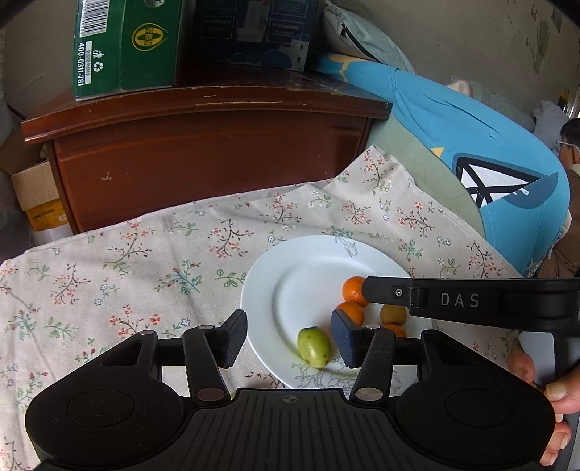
### hey, quick one: if someone slid the green fruit at (313, 341) over to the cardboard box at (266, 33), would it be getting closer to the camera or farther from it?
farther

### At a 6 centimeters opening, is the green fruit at (313, 341) narrow enough for the gripper fingers? Yes or no?
yes

### Which vertical direction in the frame gets the cardboard box at (266, 33) over to the white plate at (293, 287)?
down

### For the green fruit at (313, 341) to reach the location of the white plate at (293, 287), what distances along the camera's left/right, up/down and forward/back are needed? Round it.
2 centimeters left, 4 centimeters up, 7 centimeters forward

